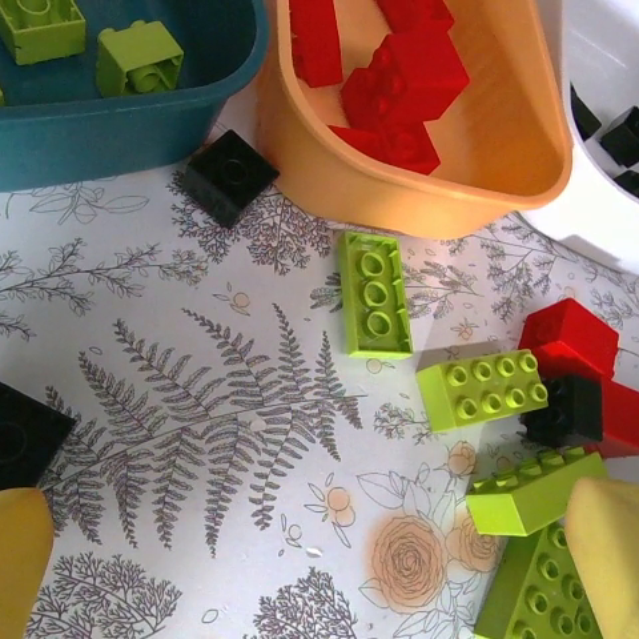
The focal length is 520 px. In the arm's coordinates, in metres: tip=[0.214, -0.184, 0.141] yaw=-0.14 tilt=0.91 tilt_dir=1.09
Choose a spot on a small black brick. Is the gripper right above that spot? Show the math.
Small black brick: pixel (562, 406)
Where the gripper would land: (176, 522)
Gap right in the picture ≈ 0.185 m
Gap up in the picture ≈ 0.054 m
Picture right, in the arm's axes = (cos(yaw), sin(yaw)) = (cos(-0.14), sin(-0.14)) = (0.990, -0.140)
Picture up, in the arm's axes = (-sin(yaw), cos(yaw)) = (0.140, 0.990)
Move = gap right × picture right + gap up × picture up = 0.185 × (0.990, -0.140) + 0.054 × (0.140, 0.990) = (0.191, 0.028) m
Target = tip + move = (0.214, -0.184) + (0.191, 0.028) = (0.405, -0.156) m
Distance to move = √(0.191² + 0.028²) = 0.193 m
Lined up (within 0.02 m)? 0.193 ≥ 0.02, so no
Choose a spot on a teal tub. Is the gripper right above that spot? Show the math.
Teal tub: pixel (65, 128)
Where the gripper would land: (176, 522)
Gap right in the picture ≈ -0.059 m
Gap up in the picture ≈ 0.124 m
Picture right, in the arm's axes = (cos(yaw), sin(yaw)) = (cos(-0.14), sin(-0.14)) = (0.990, -0.140)
Picture up, in the arm's axes = (-sin(yaw), cos(yaw)) = (0.140, 0.990)
Move = gap right × picture right + gap up × picture up = -0.059 × (0.990, -0.140) + 0.124 × (0.140, 0.990) = (-0.041, 0.131) m
Target = tip + move = (0.214, -0.184) + (-0.041, 0.131) = (0.173, -0.053) m
Distance to move = √((-0.041)² + 0.131²) = 0.137 m
Lined up (within 0.02 m)? 0.137 ≥ 0.02, so no
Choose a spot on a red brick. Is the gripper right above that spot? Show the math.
Red brick: pixel (574, 333)
Where the gripper would land: (176, 522)
Gap right in the picture ≈ 0.196 m
Gap up in the picture ≈ 0.093 m
Picture right, in the arm's axes = (cos(yaw), sin(yaw)) = (cos(-0.14), sin(-0.14)) = (0.990, -0.140)
Picture up, in the arm's axes = (-sin(yaw), cos(yaw)) = (0.140, 0.990)
Move = gap right × picture right + gap up × picture up = 0.196 × (0.990, -0.140) + 0.093 × (0.140, 0.990) = (0.207, 0.065) m
Target = tip + move = (0.214, -0.184) + (0.207, 0.065) = (0.421, -0.119) m
Distance to move = √(0.207² + 0.065²) = 0.217 m
Lined up (within 0.02 m)? 0.217 ≥ 0.02, so no
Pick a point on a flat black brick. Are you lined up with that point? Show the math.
Flat black brick: pixel (1, 431)
Where the gripper would land: (176, 522)
Gap right in the picture ≈ -0.063 m
Gap up in the picture ≈ 0.027 m
Picture right, in the arm's axes = (cos(yaw), sin(yaw)) = (cos(-0.14), sin(-0.14)) = (0.990, -0.140)
Picture up, in the arm's axes = (-sin(yaw), cos(yaw)) = (0.140, 0.990)
Move = gap right × picture right + gap up × picture up = -0.063 × (0.990, -0.140) + 0.027 × (0.140, 0.990) = (-0.059, 0.036) m
Target = tip + move = (0.214, -0.184) + (-0.059, 0.036) = (0.155, -0.148) m
Distance to move = √((-0.059)² + 0.036²) = 0.069 m
Lined up (within 0.02 m)? 0.069 ≥ 0.02, so no
